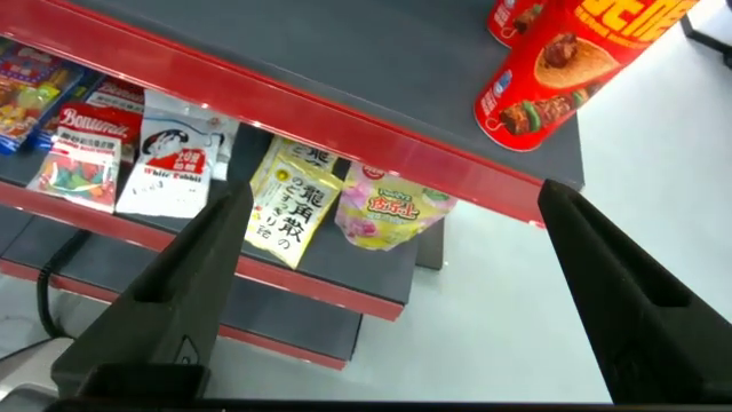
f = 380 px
### depth of point 563,388 relative to point 360,156, how much more
In centimetres, please.
Around 96.4 centimetres, I think.

### Does the red can @ 572,69 fall at a range of less than 10 centimetres from the camera? (yes/no)
no

### the depth at point 532,243, in centimetres?
Approximately 150.2 centimetres.

### Ranking point 247,150 and point 320,41 by distance from the camera, which comes out farther?
point 247,150

### Tell me the distance between the camera and point 574,88. In centimetres, please.
Close to 25.1 centimetres.

### depth of point 659,243
In centimetres, please.
It's about 171.5 centimetres away.

